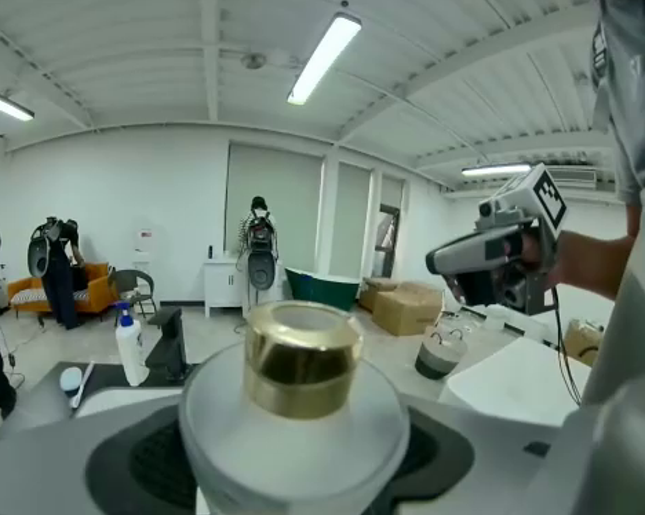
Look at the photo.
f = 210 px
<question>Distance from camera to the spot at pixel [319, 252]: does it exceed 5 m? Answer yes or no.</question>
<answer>no</answer>
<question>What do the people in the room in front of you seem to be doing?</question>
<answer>They seem to be using handheld grippers while wearing backpacks, perhaps to record demonstrations.</answer>
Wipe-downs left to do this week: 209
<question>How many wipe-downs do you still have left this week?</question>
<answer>209 wipe-downs</answer>
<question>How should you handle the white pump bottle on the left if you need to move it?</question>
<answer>Grip it around its body and keep it upright, without pressing down on the pump.</answer>
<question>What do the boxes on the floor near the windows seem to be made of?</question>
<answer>They seem to be made of brown cardboard.</answer>
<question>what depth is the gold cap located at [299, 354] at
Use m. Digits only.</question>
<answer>0.05</answer>
